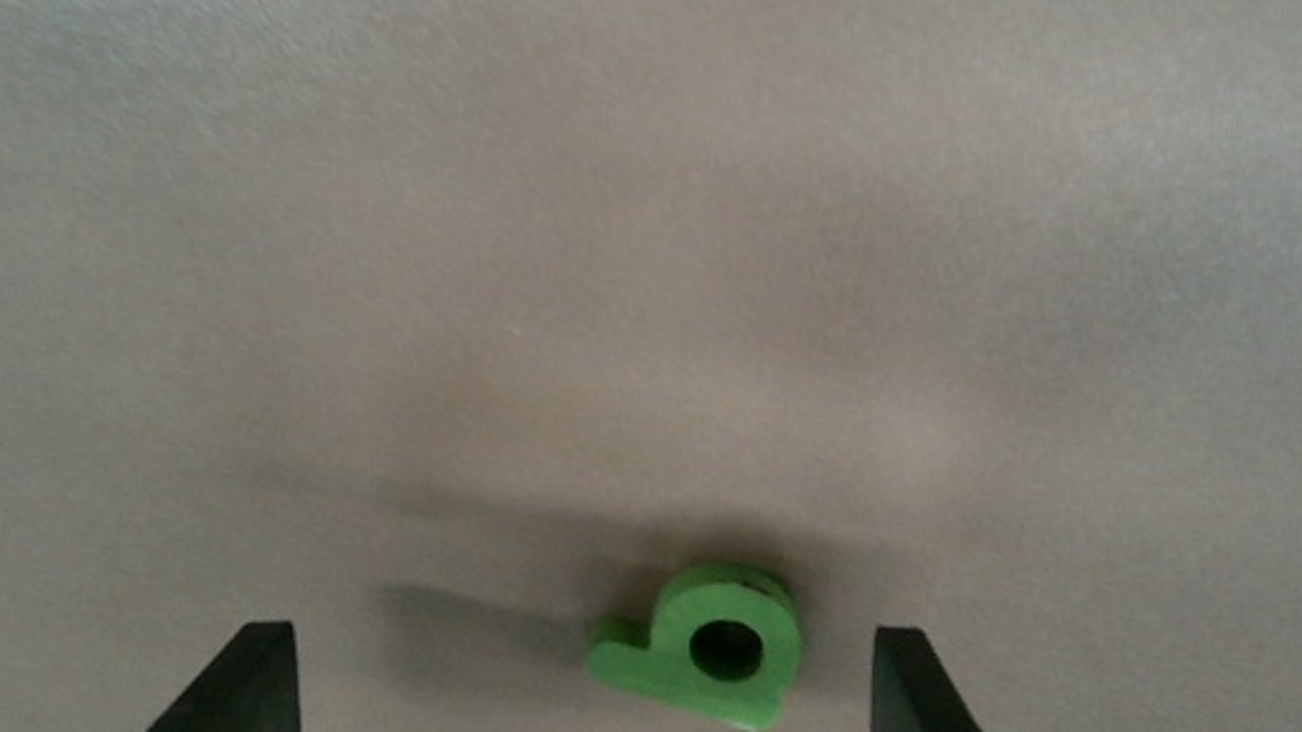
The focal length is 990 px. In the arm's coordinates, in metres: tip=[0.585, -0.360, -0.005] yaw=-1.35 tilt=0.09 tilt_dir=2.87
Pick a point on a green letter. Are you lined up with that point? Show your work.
Green letter: at (705, 651)
Going straight down, the gripper lands at: (585, 680)
Gap right in the picture ≈ 0.021 m
Gap up in the picture ≈ 0.007 m
Picture right, in the arm's axes = (cos(yaw), sin(yaw)) = (cos(-1.35), sin(-1.35)) = (0.219, -0.976)
Picture up, in the arm's axes = (-sin(yaw), cos(yaw)) = (0.976, 0.219)
Move = gap right × picture right + gap up × picture up = 0.021 × (0.219, -0.976) + 0.007 × (0.976, 0.219) = (0.011, -0.019) m
Goal = tip + move = (0.585, -0.360) + (0.011, -0.019) = (0.596, -0.379) m
Length of the move = √(0.011² + (-0.019)²) = 0.022 m
Lined up (within 0.02 m)? 0.022 ≥ 0.02, so no
